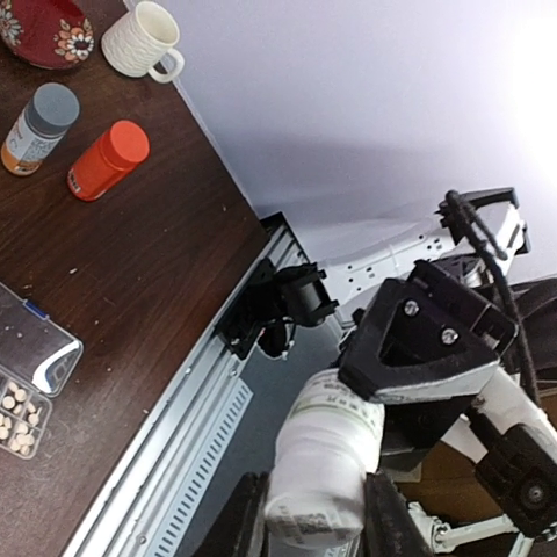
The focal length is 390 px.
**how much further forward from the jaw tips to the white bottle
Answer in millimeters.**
Approx. 7 mm.

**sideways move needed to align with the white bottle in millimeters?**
Close to 4 mm to the right.

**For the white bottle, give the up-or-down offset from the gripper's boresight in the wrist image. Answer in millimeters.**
You need 13 mm up.

